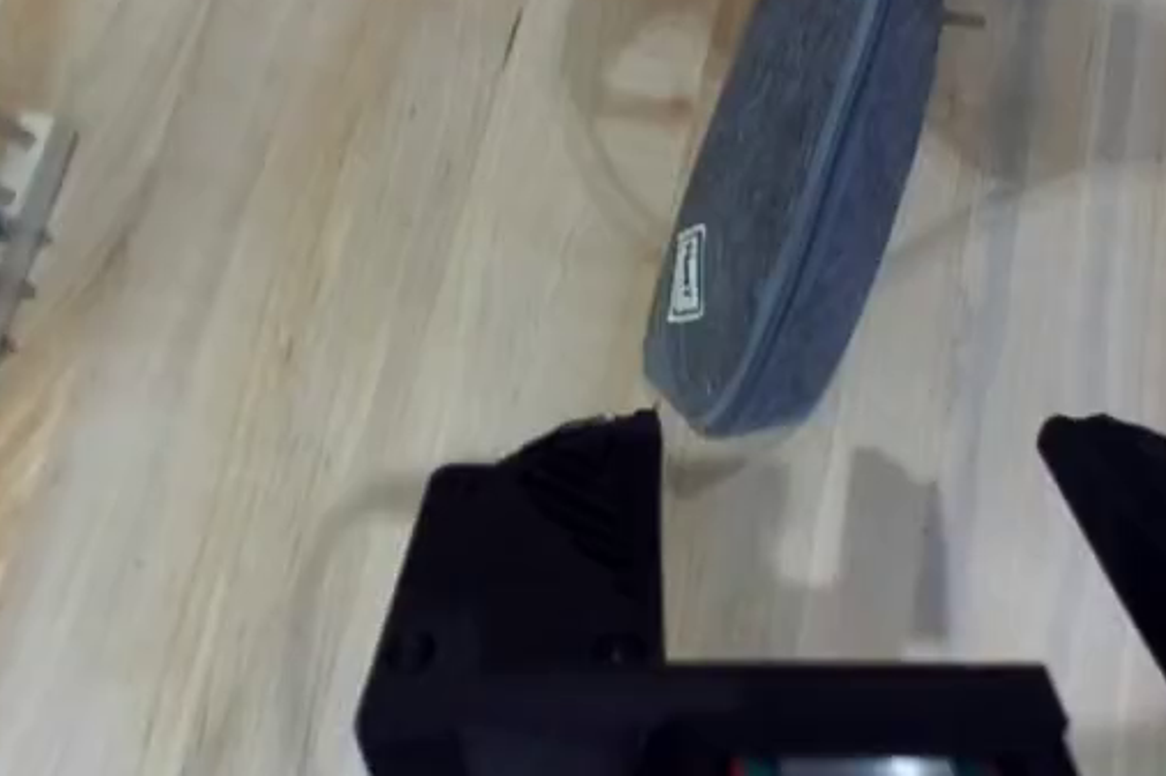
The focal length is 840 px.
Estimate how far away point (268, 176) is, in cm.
37.4
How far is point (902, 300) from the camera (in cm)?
38.2
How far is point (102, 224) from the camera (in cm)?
36.5
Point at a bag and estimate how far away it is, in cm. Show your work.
Location: (687, 275)
Endpoints: (699, 150), (896, 216)
Apparent size = √((896 − 699)² + (216 − 150)²) = 208 px
Actual size ≈ 8.5 cm
Depth = focal length × actual size ÷ apparent size = 840 × 8.5 ÷ 208 = 34.3 cm
